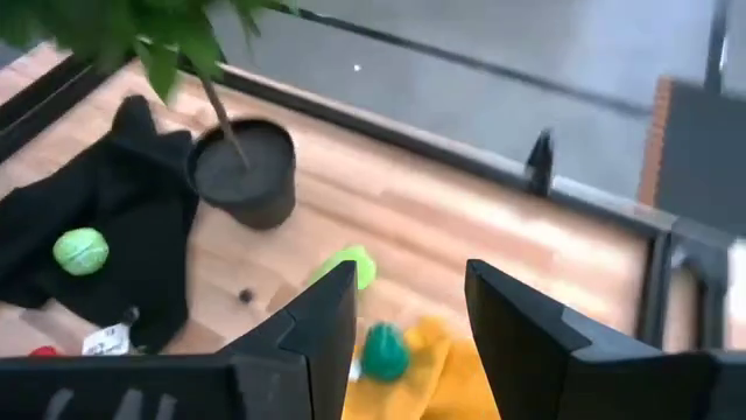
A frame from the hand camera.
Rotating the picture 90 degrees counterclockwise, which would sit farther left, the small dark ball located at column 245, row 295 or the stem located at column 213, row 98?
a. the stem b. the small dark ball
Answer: a.
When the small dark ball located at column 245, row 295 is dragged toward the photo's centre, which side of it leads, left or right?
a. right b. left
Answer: a.
